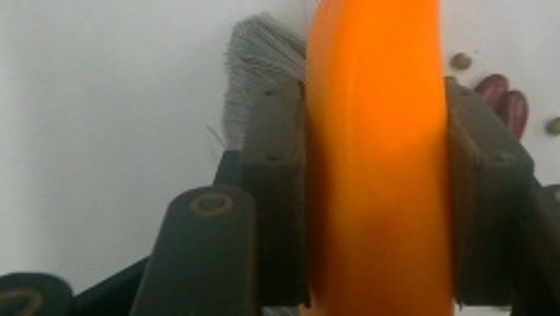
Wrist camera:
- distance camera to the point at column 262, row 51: 14.4cm
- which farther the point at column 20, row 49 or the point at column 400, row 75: The point at column 20, row 49
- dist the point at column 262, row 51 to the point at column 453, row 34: 5.4cm
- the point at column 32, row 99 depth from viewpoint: 14.7cm
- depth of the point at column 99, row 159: 14.5cm
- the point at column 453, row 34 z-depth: 14.2cm
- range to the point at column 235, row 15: 14.5cm
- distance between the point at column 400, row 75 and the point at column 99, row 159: 9.8cm
